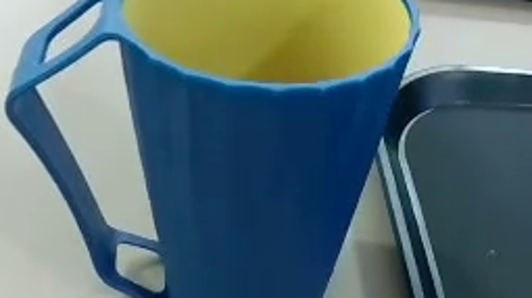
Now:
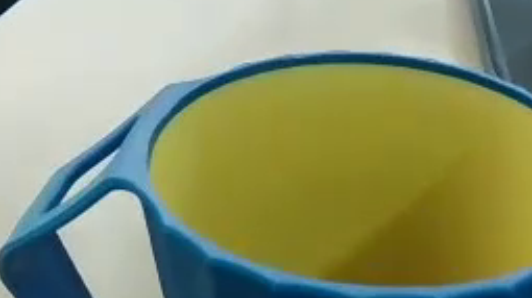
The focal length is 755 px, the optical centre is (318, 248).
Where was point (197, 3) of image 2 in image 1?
out of view
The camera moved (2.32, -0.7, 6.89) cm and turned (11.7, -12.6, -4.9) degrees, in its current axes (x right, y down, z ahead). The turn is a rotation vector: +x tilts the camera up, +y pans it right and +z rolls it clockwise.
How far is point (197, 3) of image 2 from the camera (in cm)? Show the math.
Same point in image 1: out of view, so can't triangulate
Depth by eye ≈ 50.9 cm
